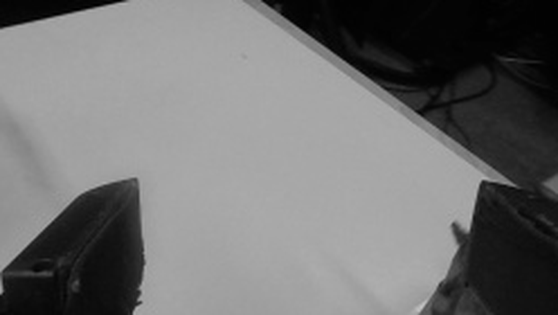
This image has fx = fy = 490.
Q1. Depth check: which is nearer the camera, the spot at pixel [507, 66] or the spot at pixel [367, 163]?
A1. The spot at pixel [367, 163]

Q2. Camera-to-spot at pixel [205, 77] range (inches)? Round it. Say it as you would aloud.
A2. Twenty-one inches

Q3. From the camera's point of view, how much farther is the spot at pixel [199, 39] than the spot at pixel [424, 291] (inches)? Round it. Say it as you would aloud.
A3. Nine inches

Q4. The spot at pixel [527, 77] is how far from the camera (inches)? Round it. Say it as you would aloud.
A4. Seventy-five inches

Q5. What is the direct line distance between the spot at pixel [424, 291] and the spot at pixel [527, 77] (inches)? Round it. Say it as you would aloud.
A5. Seventy inches

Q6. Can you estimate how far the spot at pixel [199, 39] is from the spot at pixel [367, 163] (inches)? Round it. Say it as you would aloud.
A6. Ten inches

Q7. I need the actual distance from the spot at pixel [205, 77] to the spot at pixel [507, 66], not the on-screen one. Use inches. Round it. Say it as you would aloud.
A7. Sixty-eight inches

